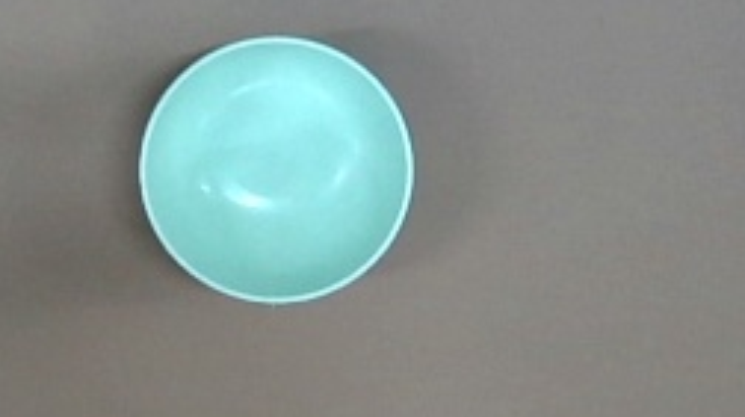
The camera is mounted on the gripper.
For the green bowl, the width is 13.9 cm.
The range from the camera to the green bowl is 60.9 cm.
